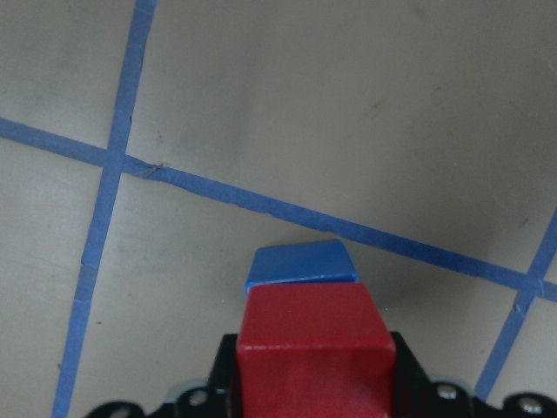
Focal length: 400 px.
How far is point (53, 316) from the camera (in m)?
0.233
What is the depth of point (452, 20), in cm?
19.4
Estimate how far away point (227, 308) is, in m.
0.229
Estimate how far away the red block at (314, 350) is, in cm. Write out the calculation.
True size ~ 4.8 cm
Edges: (237, 350), (394, 350)
Size in pixels = 394 - 237 = 157 px
Distance = focal length * true size / size in pixels = 400 * 4.8 / 157 = 12.2 cm
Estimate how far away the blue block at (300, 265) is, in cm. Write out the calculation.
True size ~ 4.7 cm
Edges: (250, 271), (350, 260)
Size in pixels = sqrt((350 - 250)**2 + (271 - 260)**2) = 101 px
Distance = focal length * true size / size in pixels = 400 * 4.7 / 101 = 18.6 cm
